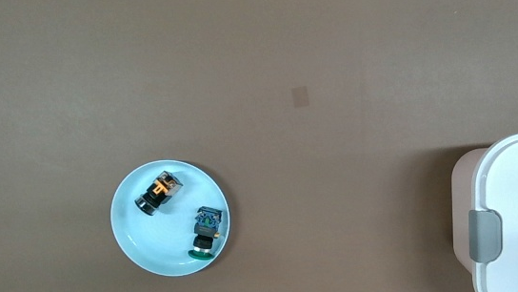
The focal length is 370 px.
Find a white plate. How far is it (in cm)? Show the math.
Position in the image: (158, 240)
Opposite edges: (110, 218), (229, 218)
Apparent span = 229 - 110 = 119 px
Actual span: about 18.5 cm
Depth = focal length * actual span / apparent span = 370 * 18.5 / 119 = 57.5 cm
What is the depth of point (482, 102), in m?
0.570
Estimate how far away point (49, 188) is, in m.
0.580
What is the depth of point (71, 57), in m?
0.551
